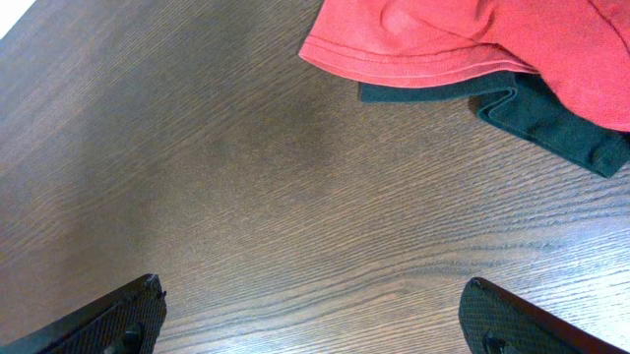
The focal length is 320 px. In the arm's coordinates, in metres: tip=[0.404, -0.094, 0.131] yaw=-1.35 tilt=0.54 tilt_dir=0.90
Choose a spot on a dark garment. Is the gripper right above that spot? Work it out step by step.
Dark garment: at (551, 124)
Spot straight below the gripper: (384, 222)
Gap right in the image ≈ 0.096 m
Gap up in the image ≈ 0.063 m
Image right, in the arm's axes = (cos(yaw), sin(yaw)) = (cos(-1.35), sin(-1.35)) = (0.219, -0.976)
Image up, in the arm's axes = (-sin(yaw), cos(yaw)) = (0.976, 0.219)
Move = gap right · image right + gap up · image up = 0.096 · (0.219, -0.976) + 0.063 · (0.976, 0.219) = (0.083, -0.080) m
Goal = tip + move = (0.404, -0.094) + (0.083, -0.080) = (0.487, -0.174) m
Length of the move = √(0.083² + (-0.080)²) = 0.115 m
Lined up (within 0.02 m)? 0.115 ≥ 0.02, so no
